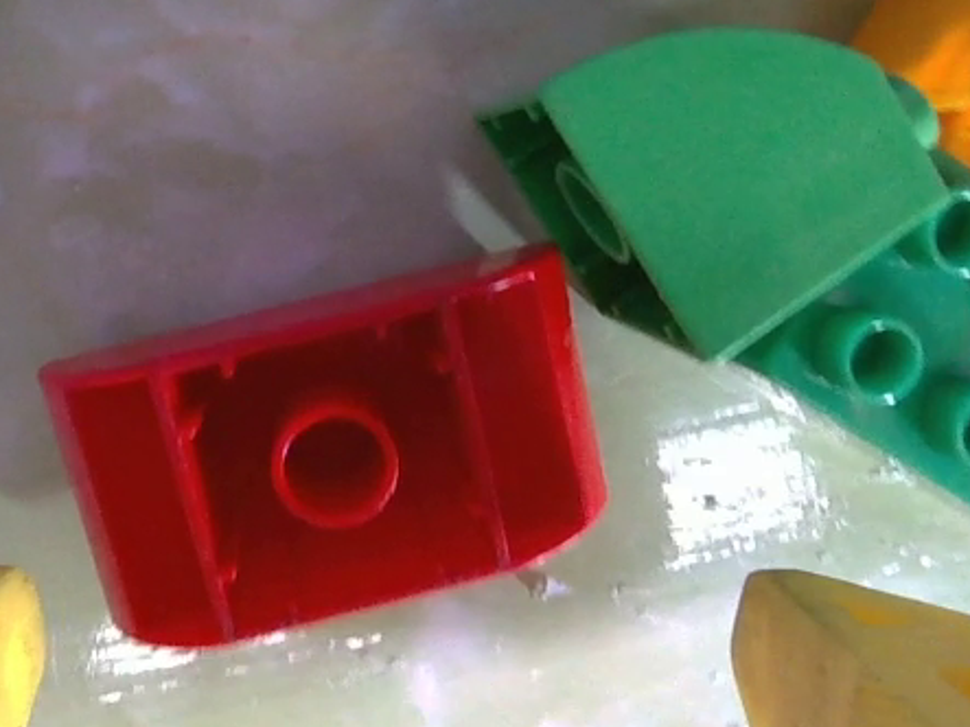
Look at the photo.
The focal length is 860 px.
Query: If the green brick seen at [714, 171] is handed over to where the red lego seen at [384, 443] sits, which way does it travel in the image, left or right?
Result: left
Query: Suppose the red lego seen at [384, 443] got nudged directly away from the green brick seen at [714, 171]. Would it move to the right or left in the image?
Result: left
